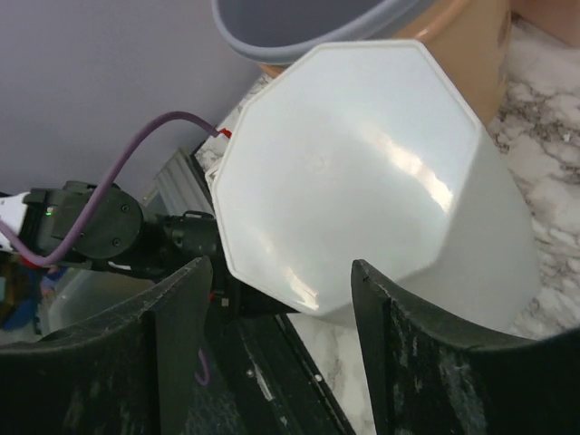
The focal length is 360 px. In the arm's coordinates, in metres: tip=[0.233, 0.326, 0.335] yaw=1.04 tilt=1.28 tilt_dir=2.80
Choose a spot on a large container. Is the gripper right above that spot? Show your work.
Large container: at (464, 32)
Spot straight below the gripper: (322, 280)
Gap right in the picture ≈ 0.086 m
Gap up in the picture ≈ 0.187 m
Picture right, in the arm's axes = (cos(yaw), sin(yaw)) = (cos(1.04), sin(1.04)) = (0.506, 0.862)
Picture up, in the arm's axes = (-sin(yaw), cos(yaw)) = (-0.862, 0.506)
Move = gap right × picture right + gap up × picture up = 0.086 × (0.506, 0.862) + 0.187 × (-0.862, 0.506) = (-0.118, 0.169) m
Goal = tip + move = (0.233, 0.326) + (-0.118, 0.169) = (0.115, 0.495) m
Length of the move = √((-0.118)² + 0.169²) = 0.206 m
Lined up (within 0.02 m)? 0.206 ≥ 0.02, so no
